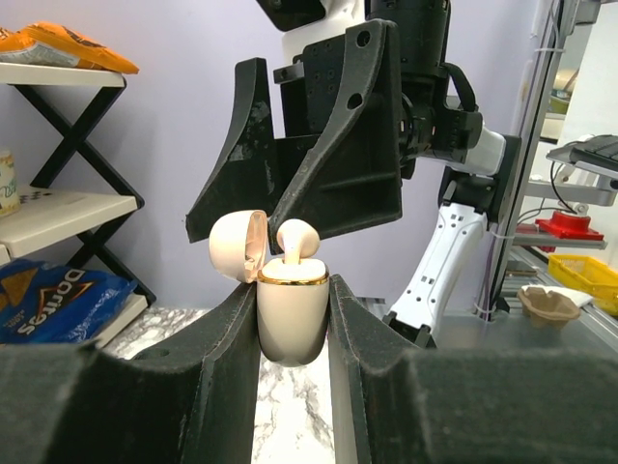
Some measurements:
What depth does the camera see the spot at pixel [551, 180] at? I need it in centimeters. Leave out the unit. 67.1
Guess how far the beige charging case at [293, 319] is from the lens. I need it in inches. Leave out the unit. 3.9
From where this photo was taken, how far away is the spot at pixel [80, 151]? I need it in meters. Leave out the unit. 0.672
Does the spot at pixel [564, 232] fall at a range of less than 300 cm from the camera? Yes.
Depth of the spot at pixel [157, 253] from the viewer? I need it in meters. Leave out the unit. 0.776
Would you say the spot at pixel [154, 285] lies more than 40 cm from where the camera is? Yes.
